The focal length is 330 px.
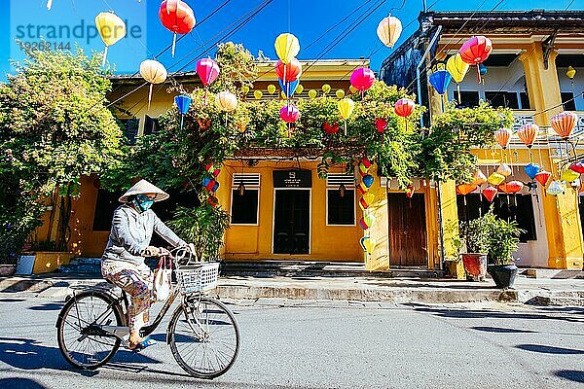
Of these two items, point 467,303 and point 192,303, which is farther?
point 467,303

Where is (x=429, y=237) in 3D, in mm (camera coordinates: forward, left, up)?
(10758, -4526, -1423)

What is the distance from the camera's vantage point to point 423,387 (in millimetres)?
2766

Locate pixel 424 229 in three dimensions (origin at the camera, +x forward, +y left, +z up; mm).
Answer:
(11516, -4674, -1215)

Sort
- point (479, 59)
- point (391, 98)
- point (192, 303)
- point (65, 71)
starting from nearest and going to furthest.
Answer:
point (192, 303), point (479, 59), point (391, 98), point (65, 71)

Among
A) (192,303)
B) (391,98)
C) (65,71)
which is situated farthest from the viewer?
(65,71)

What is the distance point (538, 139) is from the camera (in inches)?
439

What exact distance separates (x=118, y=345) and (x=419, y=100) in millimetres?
11086

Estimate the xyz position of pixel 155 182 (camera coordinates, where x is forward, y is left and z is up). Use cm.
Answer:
(1003, 419, 37)

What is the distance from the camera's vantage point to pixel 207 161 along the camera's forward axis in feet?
30.4

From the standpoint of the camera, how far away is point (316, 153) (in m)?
9.69

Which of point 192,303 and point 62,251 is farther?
point 62,251

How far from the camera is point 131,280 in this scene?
293cm

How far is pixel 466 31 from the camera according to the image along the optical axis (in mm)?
11953

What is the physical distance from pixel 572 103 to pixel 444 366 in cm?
1397

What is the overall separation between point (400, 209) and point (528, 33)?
7.85 m

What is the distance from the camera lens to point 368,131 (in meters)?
8.69

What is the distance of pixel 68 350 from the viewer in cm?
312

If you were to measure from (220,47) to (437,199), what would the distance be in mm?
9333

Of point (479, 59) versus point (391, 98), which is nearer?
point (479, 59)

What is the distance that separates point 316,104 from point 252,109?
181 cm

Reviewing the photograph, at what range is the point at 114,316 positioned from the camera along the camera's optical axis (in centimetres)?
306

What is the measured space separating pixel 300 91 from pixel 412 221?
625 cm
